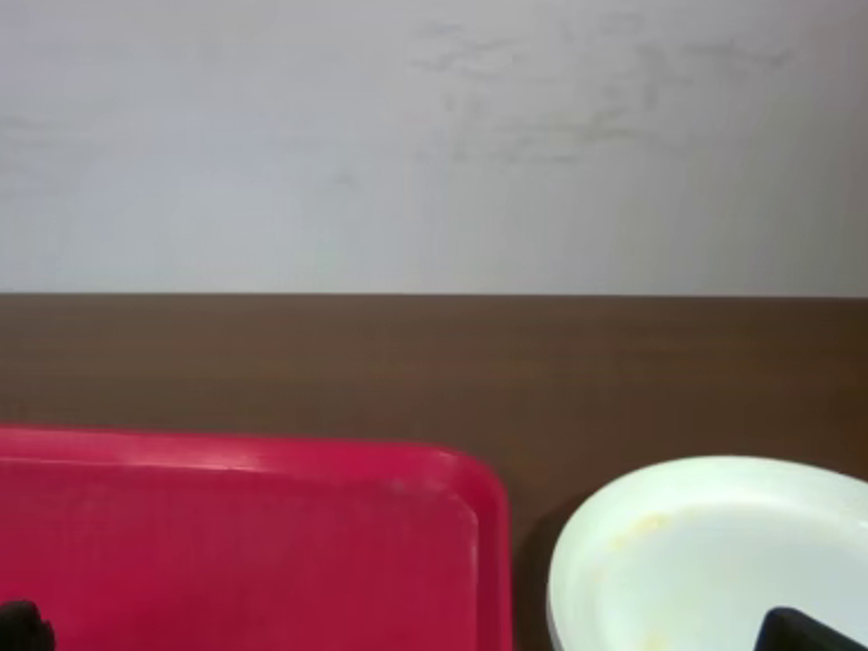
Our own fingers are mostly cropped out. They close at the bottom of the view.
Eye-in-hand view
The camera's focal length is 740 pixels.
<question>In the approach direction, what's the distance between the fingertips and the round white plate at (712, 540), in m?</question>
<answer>0.205m.</answer>
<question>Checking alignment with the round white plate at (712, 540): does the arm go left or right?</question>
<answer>Right.</answer>
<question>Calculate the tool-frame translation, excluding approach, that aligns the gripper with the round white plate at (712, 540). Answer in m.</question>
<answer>Right: 0.145m and down: 0.141m.</answer>
